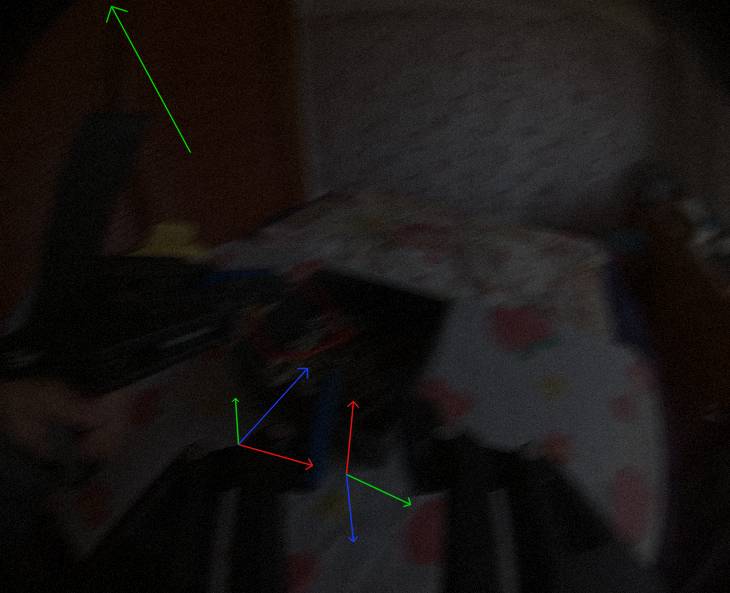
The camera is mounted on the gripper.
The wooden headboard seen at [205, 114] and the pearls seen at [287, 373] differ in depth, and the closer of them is the pearls.
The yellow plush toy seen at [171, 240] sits 55.7 cm from the camera.
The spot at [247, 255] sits 41.2 cm from the camera.
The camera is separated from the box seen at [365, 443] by 14.6 cm.
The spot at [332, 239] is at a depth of 96.4 cm.
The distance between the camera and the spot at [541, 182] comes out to 145.2 cm.
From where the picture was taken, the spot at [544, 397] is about 19.8 cm away.
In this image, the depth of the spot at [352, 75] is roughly 147.9 cm.
